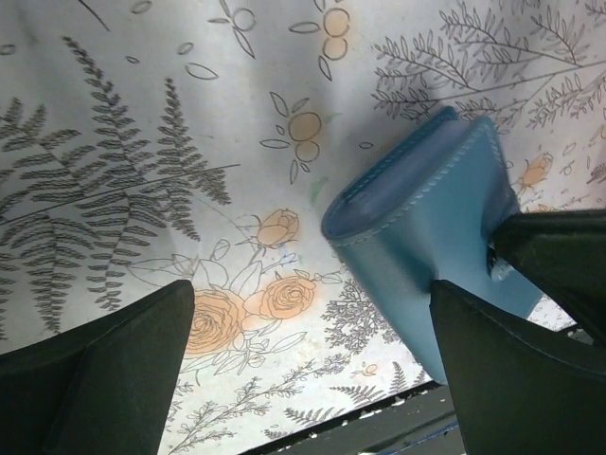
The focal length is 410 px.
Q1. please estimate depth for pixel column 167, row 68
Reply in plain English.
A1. Depth: 13 centimeters.

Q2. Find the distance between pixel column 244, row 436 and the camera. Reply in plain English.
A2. 24 centimeters or so.

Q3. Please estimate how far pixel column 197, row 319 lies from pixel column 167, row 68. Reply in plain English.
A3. approx 11 centimeters

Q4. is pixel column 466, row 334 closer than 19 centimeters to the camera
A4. Yep.

